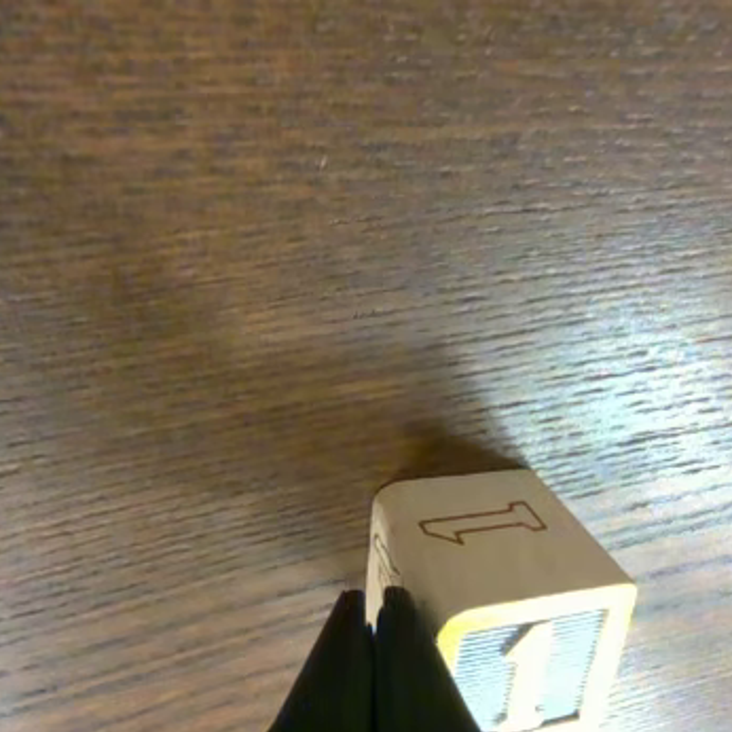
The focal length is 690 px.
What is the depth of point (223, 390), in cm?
9.9
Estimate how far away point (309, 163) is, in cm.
9.0
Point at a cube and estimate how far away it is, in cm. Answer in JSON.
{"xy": [521, 591], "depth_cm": 9.3}
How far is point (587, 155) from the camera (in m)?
0.10
